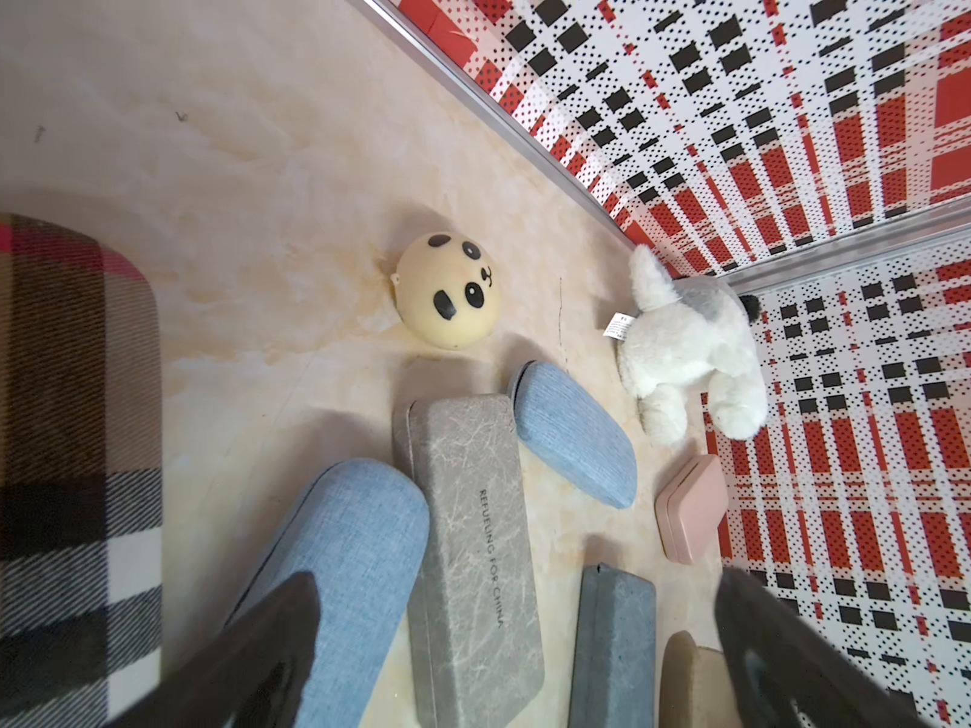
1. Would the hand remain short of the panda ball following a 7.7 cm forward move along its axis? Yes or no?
Yes.
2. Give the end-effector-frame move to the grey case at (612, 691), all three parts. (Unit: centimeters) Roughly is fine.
right by 7 / down by 23 / forward by 9
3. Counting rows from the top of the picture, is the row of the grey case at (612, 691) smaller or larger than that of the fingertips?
Larger.
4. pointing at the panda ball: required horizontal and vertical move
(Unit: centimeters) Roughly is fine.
left by 4 / up by 2
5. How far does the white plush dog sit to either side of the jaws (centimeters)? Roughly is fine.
right by 16
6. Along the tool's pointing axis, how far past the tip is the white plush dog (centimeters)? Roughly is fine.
29
